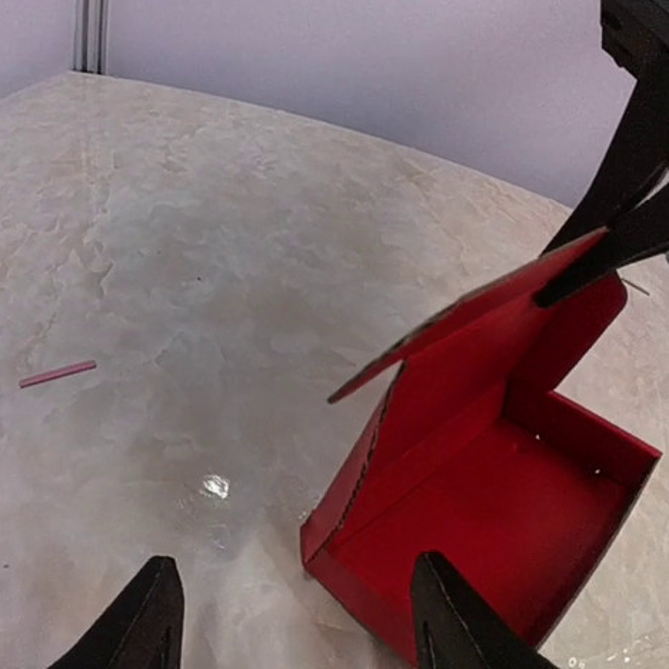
Are the fingertips left or right of the thin pink strip @ 79,368 from this viewpoint? -> right
Can you tell me whether moving the gripper 15 centimeters forward would leave its fingertips short of the paper box @ 476,465? -> No.
Tell me whether the paper box @ 476,465 is left or right of the thin pink strip @ 79,368 in the image. -> right
